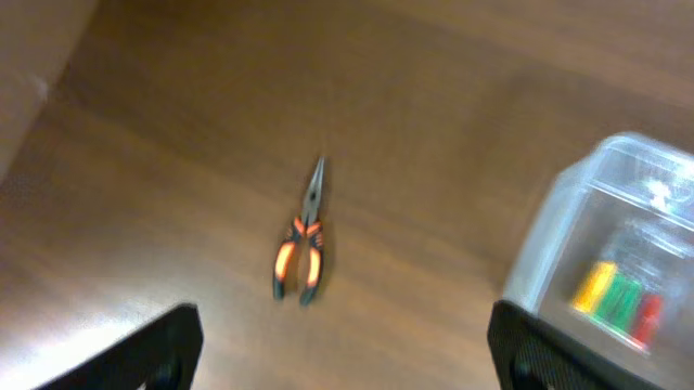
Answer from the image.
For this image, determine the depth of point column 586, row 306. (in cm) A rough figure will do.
36
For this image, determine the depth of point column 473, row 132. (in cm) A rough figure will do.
40
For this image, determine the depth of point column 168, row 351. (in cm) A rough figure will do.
8
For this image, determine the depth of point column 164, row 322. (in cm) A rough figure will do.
8
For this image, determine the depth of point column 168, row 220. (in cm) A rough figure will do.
43
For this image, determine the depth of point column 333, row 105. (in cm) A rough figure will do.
43
